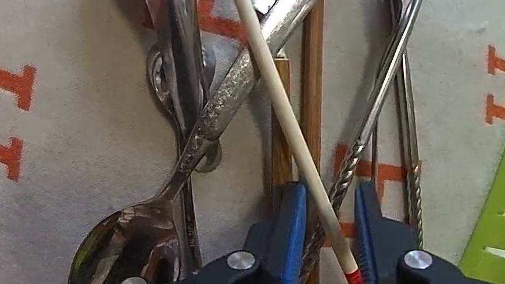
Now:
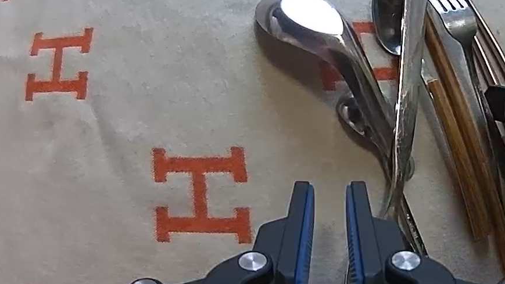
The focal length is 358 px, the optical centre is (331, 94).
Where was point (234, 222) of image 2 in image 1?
[7, 153]
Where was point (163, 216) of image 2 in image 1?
out of view
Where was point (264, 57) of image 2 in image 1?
out of view
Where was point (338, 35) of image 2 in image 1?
out of view
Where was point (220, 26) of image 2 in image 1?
out of view
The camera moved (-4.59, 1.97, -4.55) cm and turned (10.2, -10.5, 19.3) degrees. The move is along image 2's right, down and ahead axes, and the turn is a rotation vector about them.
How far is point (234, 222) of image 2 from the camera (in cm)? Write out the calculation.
Match in image 1: (7, 153)
Lens distortion: too large to triangulate
Depth: about 15.1 cm
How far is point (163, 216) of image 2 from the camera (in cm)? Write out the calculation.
Match in image 1: out of view, so can't triangulate
Depth: about 14.6 cm
